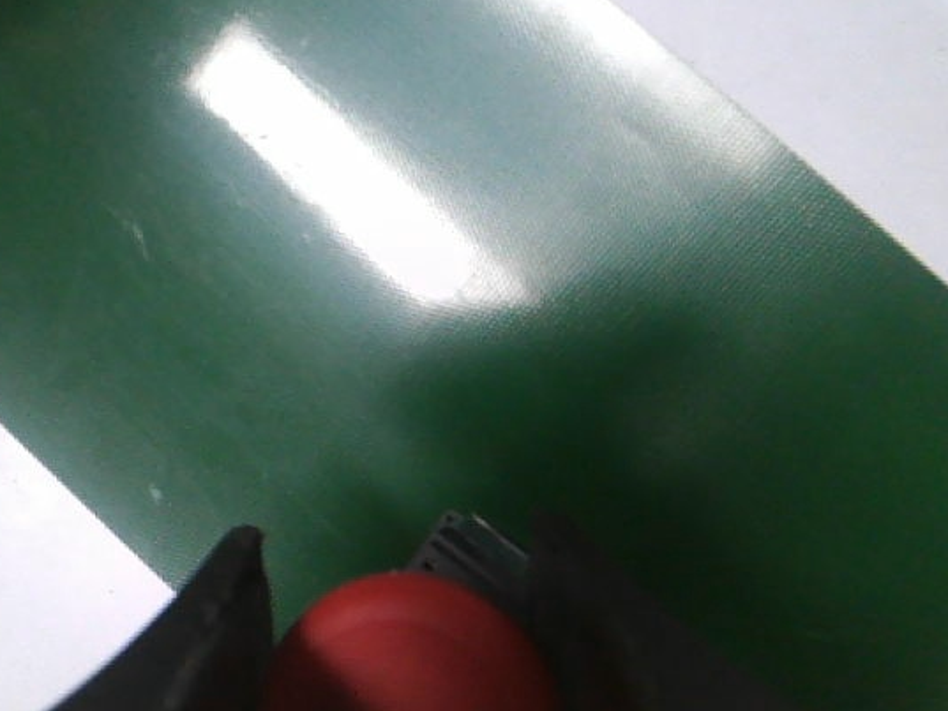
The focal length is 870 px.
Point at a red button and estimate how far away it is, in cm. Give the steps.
Pixel: (406, 690)
Edge pixels: (267, 685), (553, 685)
Apparent span = 553 - 267 = 286 px
Actual span ≈ 3.2 cm
Depth = focal length × actual span / apparent span = 870 × 3.2 / 286 = 9.7 cm
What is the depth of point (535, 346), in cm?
17.4
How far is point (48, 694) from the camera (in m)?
0.267
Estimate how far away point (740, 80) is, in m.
0.235
